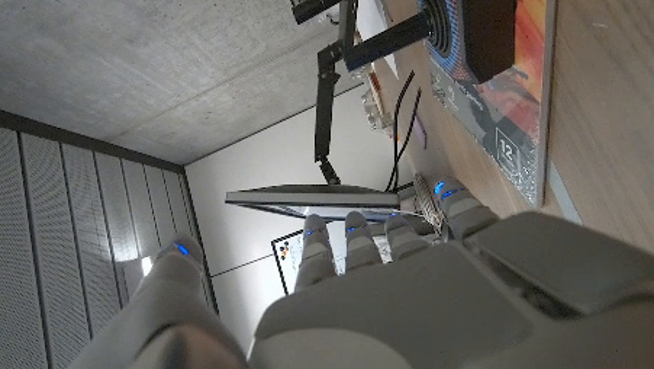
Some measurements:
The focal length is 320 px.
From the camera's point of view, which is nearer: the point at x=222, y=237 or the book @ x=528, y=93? The book @ x=528, y=93
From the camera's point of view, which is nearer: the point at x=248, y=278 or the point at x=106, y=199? The point at x=106, y=199
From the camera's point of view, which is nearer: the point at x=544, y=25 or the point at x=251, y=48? The point at x=544, y=25
